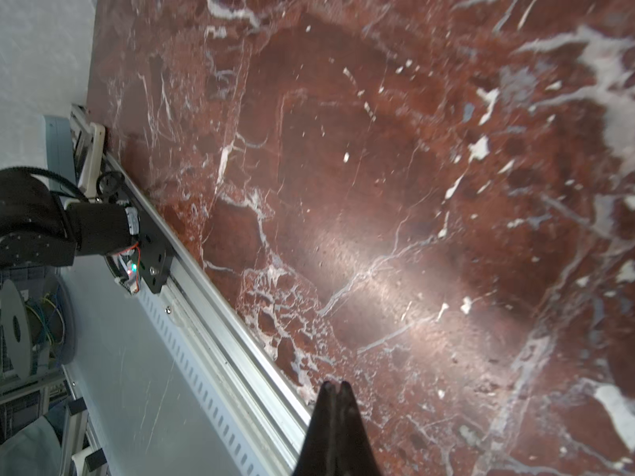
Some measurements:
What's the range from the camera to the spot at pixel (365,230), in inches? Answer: 7.3 in.
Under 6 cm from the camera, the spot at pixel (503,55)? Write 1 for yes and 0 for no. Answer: 0
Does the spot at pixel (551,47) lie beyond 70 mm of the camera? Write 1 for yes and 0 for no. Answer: 1
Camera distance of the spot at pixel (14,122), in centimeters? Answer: 49.7 cm.
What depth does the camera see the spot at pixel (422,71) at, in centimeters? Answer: 15.6 cm.
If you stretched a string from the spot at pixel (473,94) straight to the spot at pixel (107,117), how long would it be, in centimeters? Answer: 51.4 cm.
